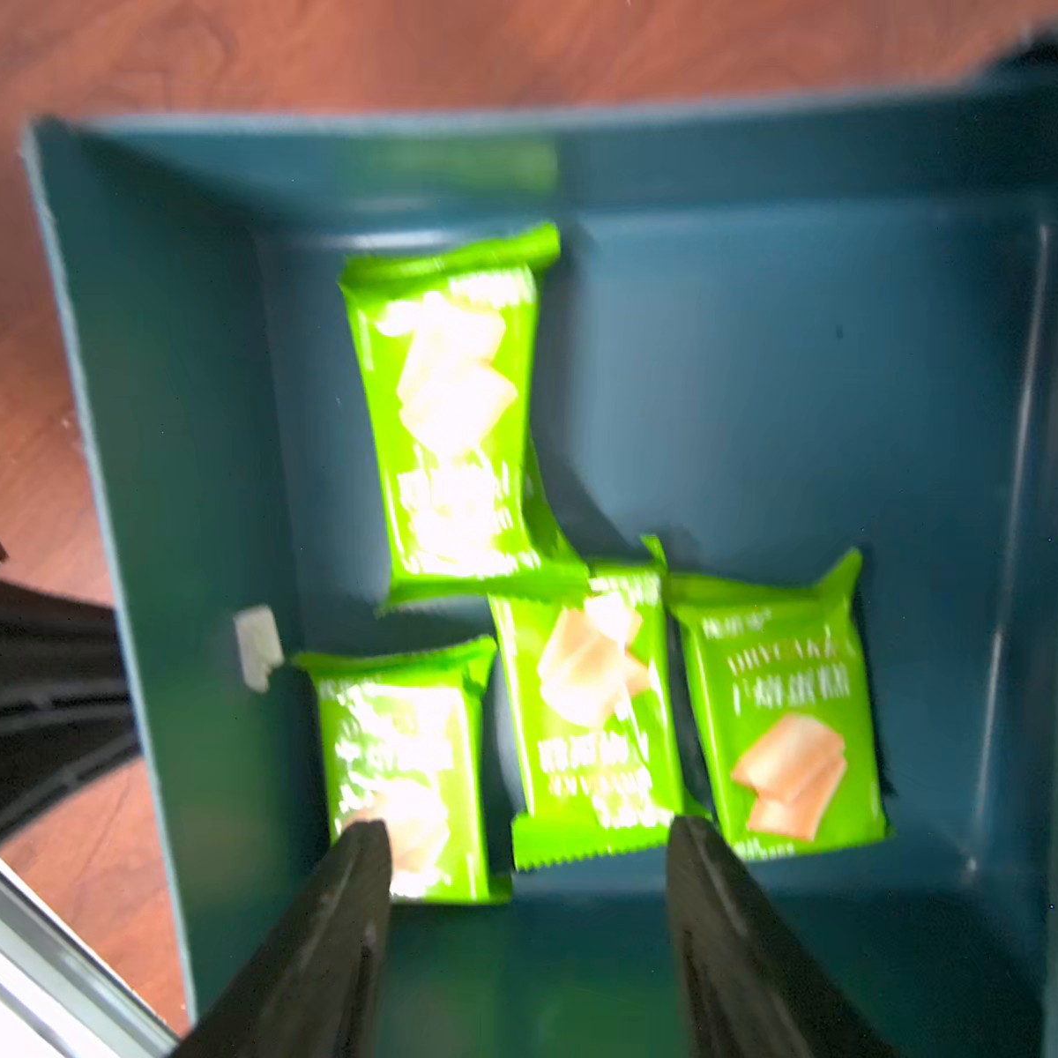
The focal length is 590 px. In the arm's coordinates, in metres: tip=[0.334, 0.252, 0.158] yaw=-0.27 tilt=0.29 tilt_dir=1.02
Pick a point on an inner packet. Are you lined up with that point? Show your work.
Inner packet: at (405, 703)
Going straight down, the gripper lands at: (517, 650)
Gap right in the picture ≈ -0.033 m
Gap up in the picture ≈ -0.013 m
Picture right, in the arm's axes = (cos(yaw), sin(yaw)) = (cos(-0.27), sin(-0.27)) = (0.964, -0.267)
Picture up, in the arm's axes = (-sin(yaw), cos(yaw)) = (0.267, 0.964)
Move = gap right * picture right + gap up * picture up = -0.033 * (0.964, -0.267) + (-0.013) * (0.267, 0.964) = (-0.035, -0.004) m
Target = tip + move = (0.334, 0.252) + (-0.035, -0.004) = (0.299, 0.248) m
Distance to move = sqrt((-0.035)^2 + (-0.004)^2) = 0.035 m
Lined up (within 0.02 m)? 0.035 >= 0.02, so no
